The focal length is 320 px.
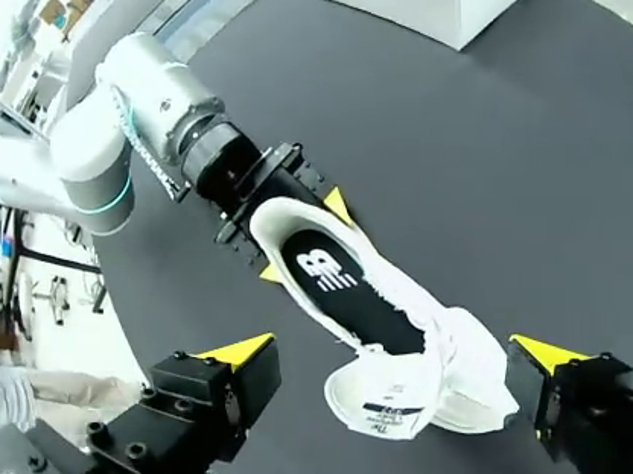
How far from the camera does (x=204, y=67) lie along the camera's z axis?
547mm

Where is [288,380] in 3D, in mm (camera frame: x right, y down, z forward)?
(-39, 163, 342)

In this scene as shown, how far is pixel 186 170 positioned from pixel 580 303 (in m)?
0.396

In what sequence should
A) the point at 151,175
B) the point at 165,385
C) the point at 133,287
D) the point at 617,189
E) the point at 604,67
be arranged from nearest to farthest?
the point at 165,385, the point at 617,189, the point at 604,67, the point at 133,287, the point at 151,175

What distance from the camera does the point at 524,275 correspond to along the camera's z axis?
0.268 metres

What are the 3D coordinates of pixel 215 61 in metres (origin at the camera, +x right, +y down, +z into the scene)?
(-0.217, -0.332, 0.538)

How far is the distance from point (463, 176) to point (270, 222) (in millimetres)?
208

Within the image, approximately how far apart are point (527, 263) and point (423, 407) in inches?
8.12

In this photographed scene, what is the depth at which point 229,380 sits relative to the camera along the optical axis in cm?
8.5

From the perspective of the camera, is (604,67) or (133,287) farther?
(133,287)

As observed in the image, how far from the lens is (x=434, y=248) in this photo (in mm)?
311

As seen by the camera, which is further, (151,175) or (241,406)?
(151,175)

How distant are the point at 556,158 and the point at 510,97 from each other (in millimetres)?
97

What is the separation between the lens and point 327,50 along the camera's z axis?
430 mm

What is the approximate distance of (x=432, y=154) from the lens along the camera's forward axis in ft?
1.091

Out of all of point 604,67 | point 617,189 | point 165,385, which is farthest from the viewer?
point 604,67

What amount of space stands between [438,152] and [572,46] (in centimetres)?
28.3

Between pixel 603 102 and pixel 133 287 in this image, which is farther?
pixel 133 287

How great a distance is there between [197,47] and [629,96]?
803mm

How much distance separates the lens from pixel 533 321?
0.254 m

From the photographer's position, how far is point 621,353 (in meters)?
0.202

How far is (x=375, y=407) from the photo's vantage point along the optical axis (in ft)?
0.539

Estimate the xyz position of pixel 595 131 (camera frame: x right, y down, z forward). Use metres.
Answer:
(0.324, -0.128, 0.256)
